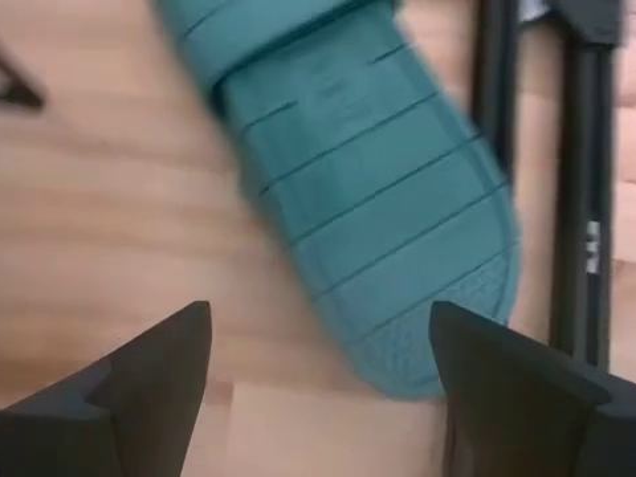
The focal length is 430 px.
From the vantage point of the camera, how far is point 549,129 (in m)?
0.266

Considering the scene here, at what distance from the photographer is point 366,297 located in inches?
7.36

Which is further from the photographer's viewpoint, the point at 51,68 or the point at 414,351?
the point at 51,68

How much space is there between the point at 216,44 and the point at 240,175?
76 millimetres

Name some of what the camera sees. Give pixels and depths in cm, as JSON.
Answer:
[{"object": "teal slide", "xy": [376, 199], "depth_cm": 18.9}]

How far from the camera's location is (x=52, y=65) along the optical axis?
238 millimetres

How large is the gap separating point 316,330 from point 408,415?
68 mm

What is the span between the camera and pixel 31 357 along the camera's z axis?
219 millimetres

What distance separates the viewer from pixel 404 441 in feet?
0.772

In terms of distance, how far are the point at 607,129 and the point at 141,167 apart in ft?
0.858

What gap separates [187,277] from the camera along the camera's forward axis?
0.233 meters

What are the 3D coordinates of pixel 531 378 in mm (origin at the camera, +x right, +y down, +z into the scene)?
(35, 23, 72)

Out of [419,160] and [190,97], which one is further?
[190,97]

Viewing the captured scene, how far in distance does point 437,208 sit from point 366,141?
43 millimetres

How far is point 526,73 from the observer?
0.882 feet

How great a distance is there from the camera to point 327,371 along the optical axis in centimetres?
23.5

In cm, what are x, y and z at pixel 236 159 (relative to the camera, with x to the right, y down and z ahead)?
(-4.7, -4.5, 24.3)
